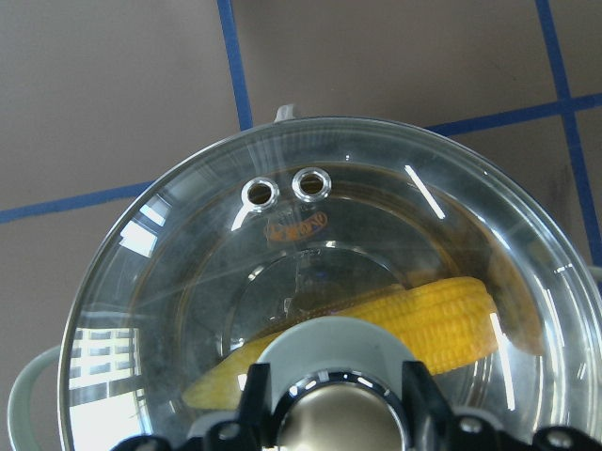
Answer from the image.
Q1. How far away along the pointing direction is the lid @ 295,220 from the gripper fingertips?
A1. 109 millimeters

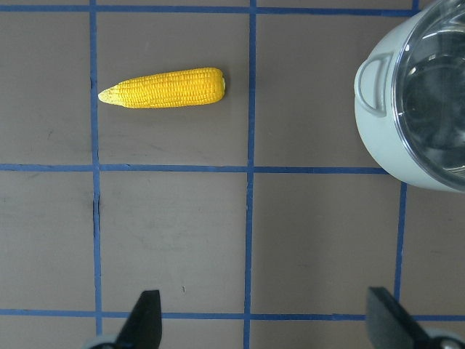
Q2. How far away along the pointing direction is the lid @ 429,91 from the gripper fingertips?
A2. 321 millimeters

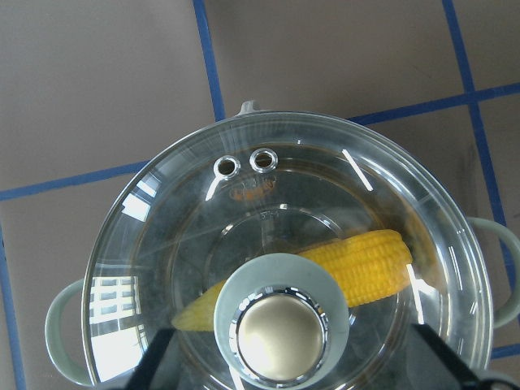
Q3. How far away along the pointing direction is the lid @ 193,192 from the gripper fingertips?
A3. 106 millimeters

